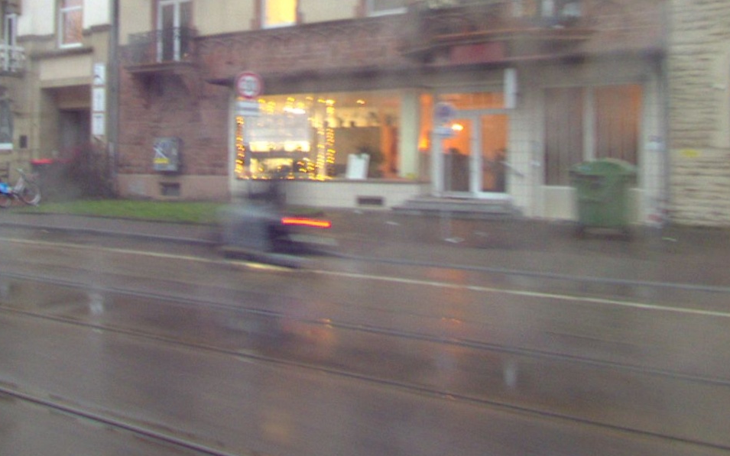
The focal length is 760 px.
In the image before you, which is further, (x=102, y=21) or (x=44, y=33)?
(x=44, y=33)

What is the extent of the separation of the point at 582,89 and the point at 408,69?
393cm

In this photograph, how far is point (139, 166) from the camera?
2427 cm

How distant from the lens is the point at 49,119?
26.5 meters

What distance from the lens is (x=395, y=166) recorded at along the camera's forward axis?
24735 millimetres

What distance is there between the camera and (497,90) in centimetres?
1964

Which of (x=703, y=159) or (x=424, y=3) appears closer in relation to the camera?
(x=703, y=159)

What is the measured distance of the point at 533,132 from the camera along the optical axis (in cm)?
1873

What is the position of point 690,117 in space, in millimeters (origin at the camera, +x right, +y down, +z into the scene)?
(6682, -2317, 17336)

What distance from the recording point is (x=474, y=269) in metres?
12.6

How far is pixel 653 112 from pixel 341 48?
25.5 ft

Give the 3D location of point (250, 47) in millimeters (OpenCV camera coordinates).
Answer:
(-3357, -5161, 22059)

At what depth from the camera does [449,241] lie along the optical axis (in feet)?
48.6

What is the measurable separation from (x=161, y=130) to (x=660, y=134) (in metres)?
14.2

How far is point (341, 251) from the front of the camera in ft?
32.0

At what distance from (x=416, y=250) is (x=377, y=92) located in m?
7.51

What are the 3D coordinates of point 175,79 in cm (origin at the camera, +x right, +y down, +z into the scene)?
(-599, -456, 2339)

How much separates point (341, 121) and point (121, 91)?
7429mm

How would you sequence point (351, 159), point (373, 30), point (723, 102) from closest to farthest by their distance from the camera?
1. point (723, 102)
2. point (373, 30)
3. point (351, 159)

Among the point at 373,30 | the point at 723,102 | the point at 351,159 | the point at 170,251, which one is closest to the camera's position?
the point at 170,251

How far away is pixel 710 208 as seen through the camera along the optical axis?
17.3 metres

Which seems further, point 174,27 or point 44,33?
point 44,33

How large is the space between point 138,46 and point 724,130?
16433mm
